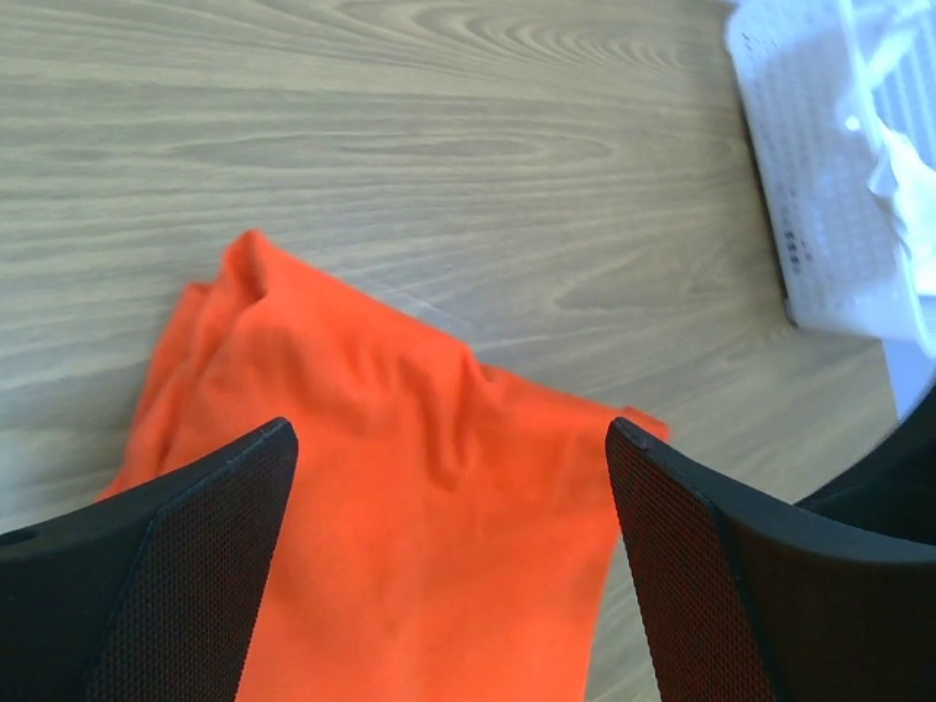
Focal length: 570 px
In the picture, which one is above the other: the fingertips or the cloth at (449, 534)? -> In the picture, the fingertips are above the cloth at (449, 534).
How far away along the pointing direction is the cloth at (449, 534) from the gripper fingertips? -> Around 1 inch to go.
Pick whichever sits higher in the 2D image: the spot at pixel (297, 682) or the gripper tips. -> In the 2D image, the gripper tips appear higher than the spot at pixel (297, 682).
